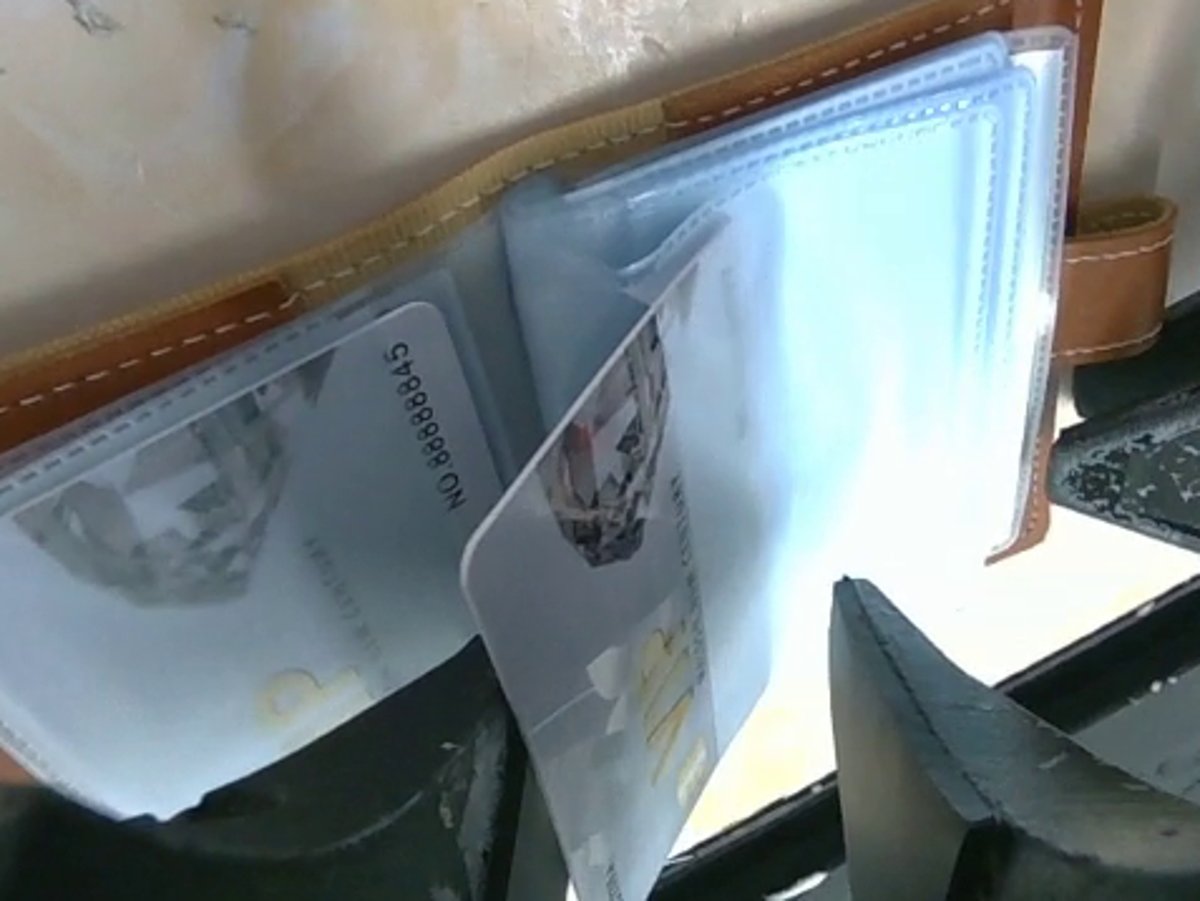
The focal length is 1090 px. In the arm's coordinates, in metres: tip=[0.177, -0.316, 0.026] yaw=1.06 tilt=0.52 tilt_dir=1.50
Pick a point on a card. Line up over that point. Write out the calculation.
Card: pixel (169, 602)
Going straight down, the gripper lands at: (702, 607)
Error right in the picture ≈ -0.061 m
Error up in the picture ≈ 0.024 m
Picture right, in the arm's axes = (cos(yaw), sin(yaw)) = (cos(1.06), sin(1.06)) = (0.489, 0.872)
Picture up, in the arm's axes = (-sin(yaw), cos(yaw)) = (-0.872, 0.489)
Move = error right × picture right + error up × picture up = -0.061 × (0.489, 0.872) + 0.024 × (-0.872, 0.489) = (-0.051, -0.041) m
Target = tip + move = (0.177, -0.316) + (-0.051, -0.041) = (0.126, -0.357) m
Distance to move = √((-0.051)² + (-0.041)²) = 0.065 m
Lined up already (within 0.02 m)? 0.065 ≥ 0.02, so no
